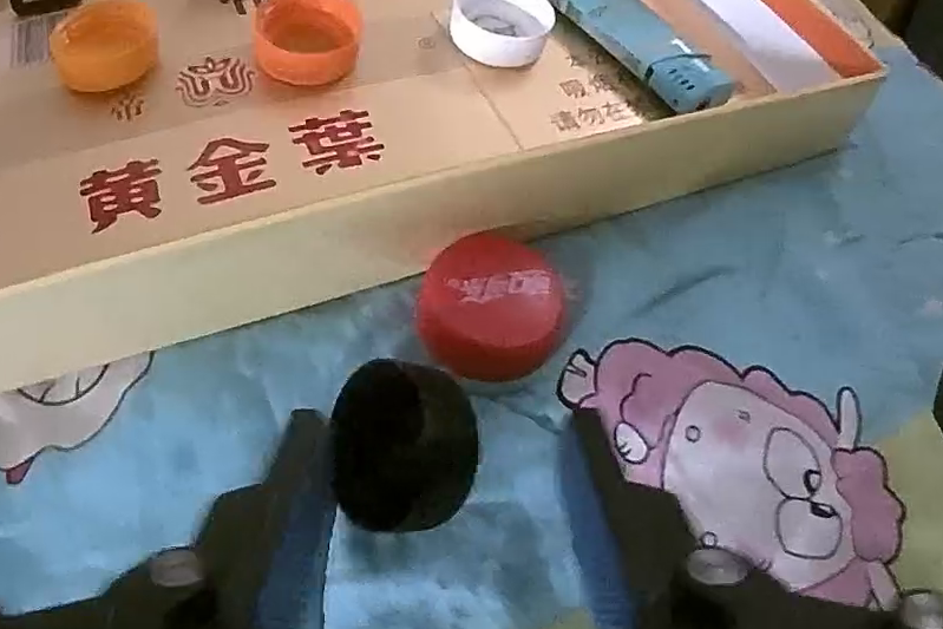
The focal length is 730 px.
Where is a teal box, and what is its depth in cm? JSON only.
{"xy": [623, 26], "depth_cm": 21.4}
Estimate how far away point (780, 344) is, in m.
0.161
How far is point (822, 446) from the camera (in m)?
0.145
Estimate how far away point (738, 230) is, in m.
0.182
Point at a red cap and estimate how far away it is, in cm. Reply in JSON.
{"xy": [493, 306], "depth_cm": 14.3}
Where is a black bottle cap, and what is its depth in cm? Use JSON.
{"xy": [407, 463], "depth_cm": 12.2}
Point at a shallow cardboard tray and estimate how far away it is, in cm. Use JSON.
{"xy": [342, 233], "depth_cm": 13.5}
